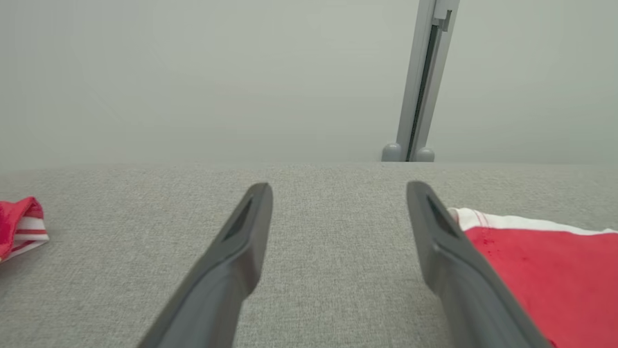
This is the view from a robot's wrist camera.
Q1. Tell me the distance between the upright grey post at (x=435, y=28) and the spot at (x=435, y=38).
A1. 1.8 cm

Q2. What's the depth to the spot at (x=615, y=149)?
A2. 67.1 cm

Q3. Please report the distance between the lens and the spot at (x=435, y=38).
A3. 58.9 cm

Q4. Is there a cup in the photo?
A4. no, there isn't

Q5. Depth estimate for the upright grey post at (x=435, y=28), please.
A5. 58.1 cm

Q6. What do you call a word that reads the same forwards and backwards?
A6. It is called a palindrome.

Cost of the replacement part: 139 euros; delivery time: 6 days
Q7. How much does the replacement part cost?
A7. 139 euros

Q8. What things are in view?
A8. two gripper fingers, red and white cloths, a grey fabric surface, an upright grey post, a pale wall

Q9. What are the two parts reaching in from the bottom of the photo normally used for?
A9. gripping and picking things up

